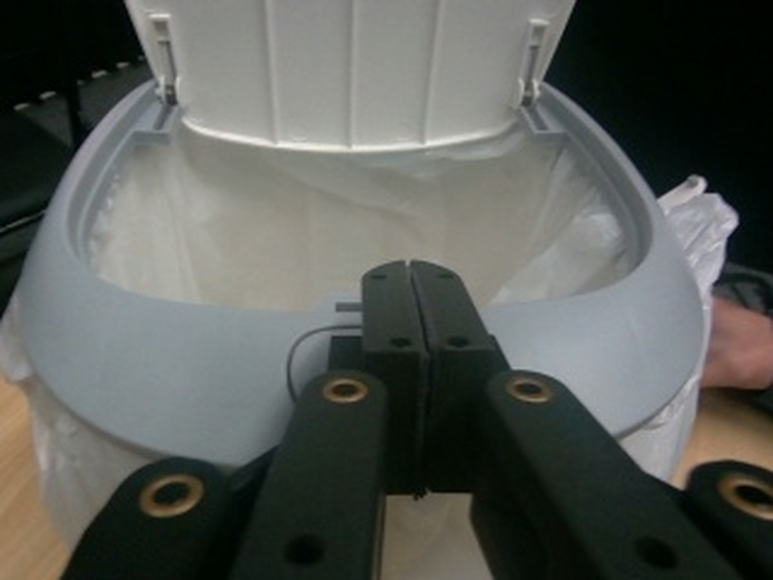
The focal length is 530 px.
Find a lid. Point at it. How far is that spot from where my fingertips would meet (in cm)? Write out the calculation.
Where the fingertips would meet: at (402, 325), depth ≈ 11.4 cm
Lid: at (329, 76), depth ≈ 21.1 cm
Ahead = object depth - fingertip depth = 21.1 - 11.4 = 9.7 cm
Right of the fingertips ≈ -2.1 cm
Down from the fingertips ≈ -9.4 cm
Total distance = sqrt(ahead^2 + right^2 + down^2) = sqrt(9.7^2 + (-2.1)^2 + (-9.4)^2) = 13.7 cm
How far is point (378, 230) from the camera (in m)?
0.294
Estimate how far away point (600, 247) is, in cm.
16.9
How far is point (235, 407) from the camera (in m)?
0.105
